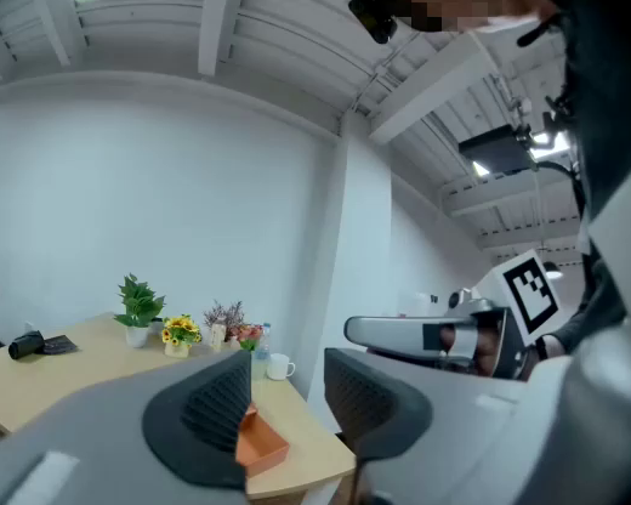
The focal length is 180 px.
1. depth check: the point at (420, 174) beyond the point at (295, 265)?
Yes.
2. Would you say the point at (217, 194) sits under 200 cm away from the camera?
Yes.
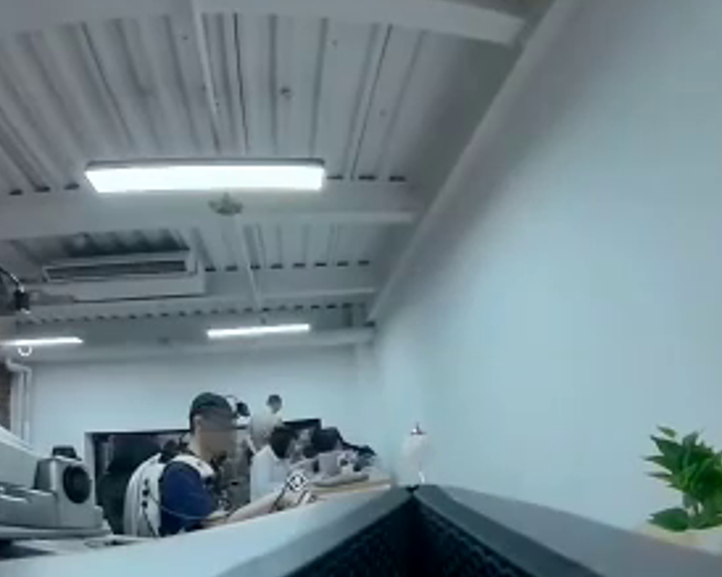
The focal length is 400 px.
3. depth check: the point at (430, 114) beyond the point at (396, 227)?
No.
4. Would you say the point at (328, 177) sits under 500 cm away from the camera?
Yes.
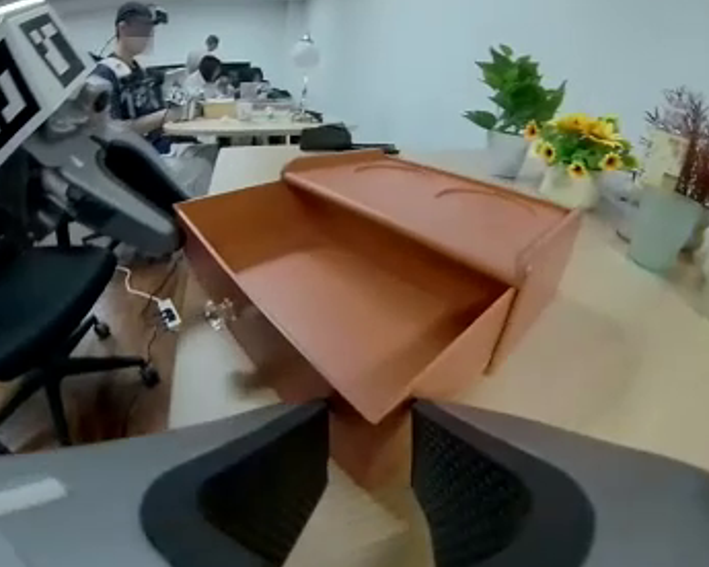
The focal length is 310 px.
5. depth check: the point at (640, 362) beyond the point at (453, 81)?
No.
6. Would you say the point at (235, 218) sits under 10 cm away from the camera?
No.
